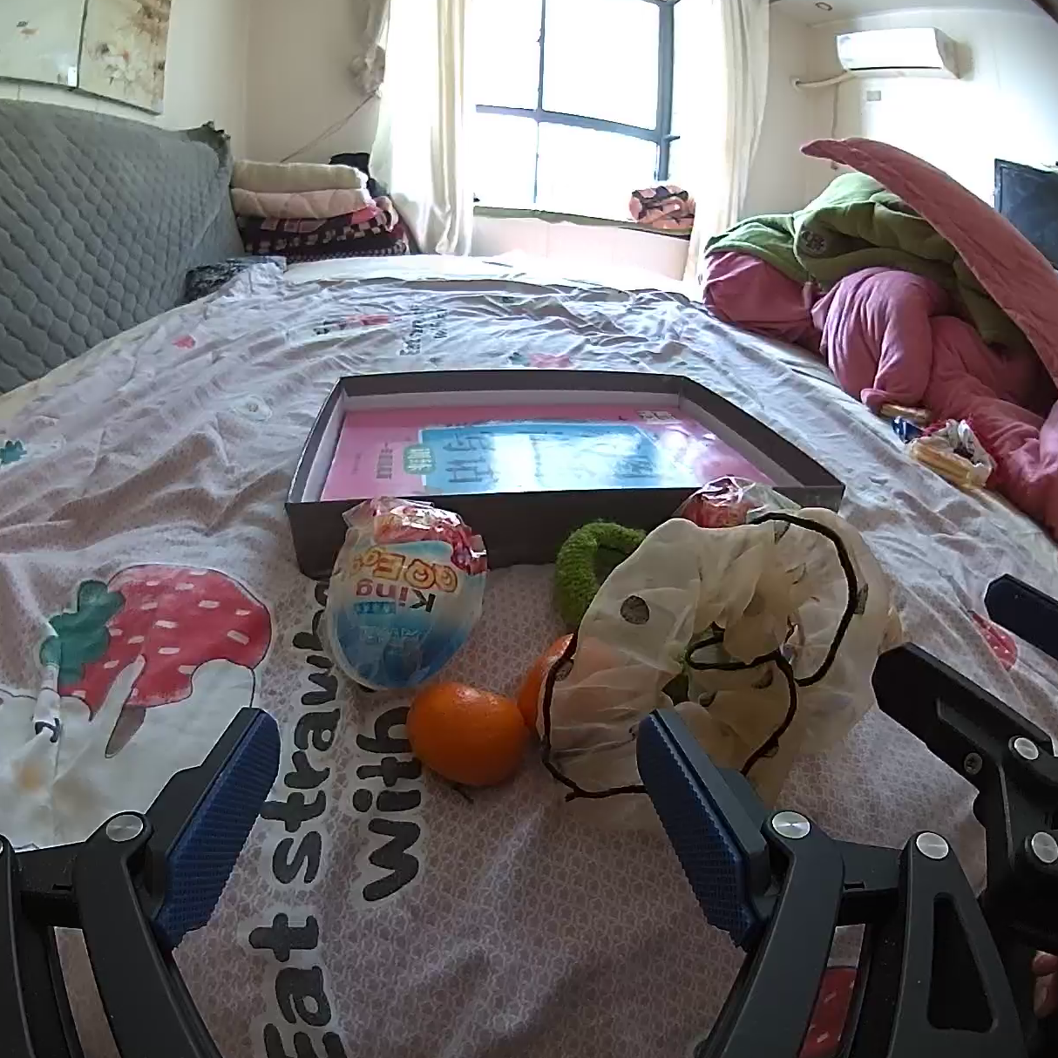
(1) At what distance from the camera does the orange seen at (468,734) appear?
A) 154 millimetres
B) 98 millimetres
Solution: A
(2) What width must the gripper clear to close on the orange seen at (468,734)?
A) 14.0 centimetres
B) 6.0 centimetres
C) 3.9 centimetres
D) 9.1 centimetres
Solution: C
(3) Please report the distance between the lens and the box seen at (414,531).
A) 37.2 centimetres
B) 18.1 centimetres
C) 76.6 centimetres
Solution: B
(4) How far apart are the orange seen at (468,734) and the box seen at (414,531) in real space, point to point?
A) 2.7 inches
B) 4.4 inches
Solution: A
